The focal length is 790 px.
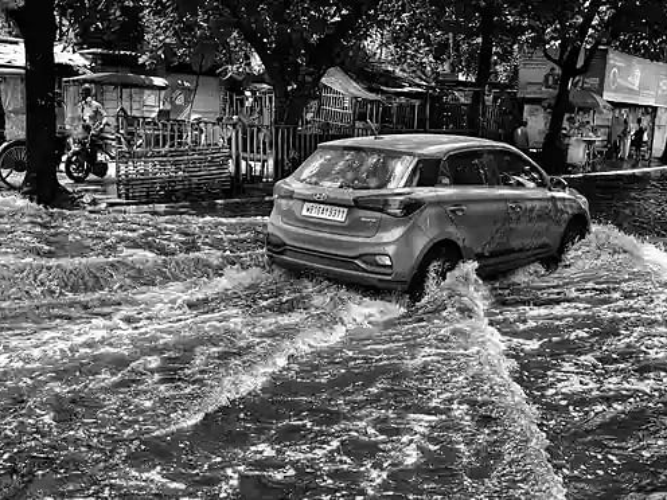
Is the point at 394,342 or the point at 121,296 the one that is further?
the point at 121,296

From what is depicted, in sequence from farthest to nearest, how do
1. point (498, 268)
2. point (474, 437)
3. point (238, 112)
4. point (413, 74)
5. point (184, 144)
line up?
point (413, 74), point (238, 112), point (184, 144), point (498, 268), point (474, 437)

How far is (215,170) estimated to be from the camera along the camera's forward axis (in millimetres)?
15475

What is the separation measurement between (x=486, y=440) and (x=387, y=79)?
22.5 meters

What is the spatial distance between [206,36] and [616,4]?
480 inches

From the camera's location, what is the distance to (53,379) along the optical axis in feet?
17.5

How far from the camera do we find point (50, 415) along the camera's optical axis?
4.79m

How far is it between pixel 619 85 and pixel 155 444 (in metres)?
27.1

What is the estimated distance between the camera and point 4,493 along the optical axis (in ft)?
12.7

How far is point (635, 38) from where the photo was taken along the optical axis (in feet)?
81.2

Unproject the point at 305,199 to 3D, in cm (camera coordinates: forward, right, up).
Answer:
(760, -26, 48)

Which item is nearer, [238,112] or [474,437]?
[474,437]

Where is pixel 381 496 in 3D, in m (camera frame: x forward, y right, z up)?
(3.94, 0.24, -1.23)

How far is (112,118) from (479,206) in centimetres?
1538

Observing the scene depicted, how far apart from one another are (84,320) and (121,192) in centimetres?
792

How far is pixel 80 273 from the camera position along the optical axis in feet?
27.6

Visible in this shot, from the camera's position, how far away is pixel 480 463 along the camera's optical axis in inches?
169

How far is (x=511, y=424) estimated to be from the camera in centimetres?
480

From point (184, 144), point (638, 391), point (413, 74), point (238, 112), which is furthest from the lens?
point (413, 74)

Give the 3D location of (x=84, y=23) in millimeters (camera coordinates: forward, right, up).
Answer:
(16984, -5247, 4777)

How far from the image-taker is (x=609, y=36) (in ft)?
81.2

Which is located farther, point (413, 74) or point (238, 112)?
point (413, 74)

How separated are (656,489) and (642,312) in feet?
12.5
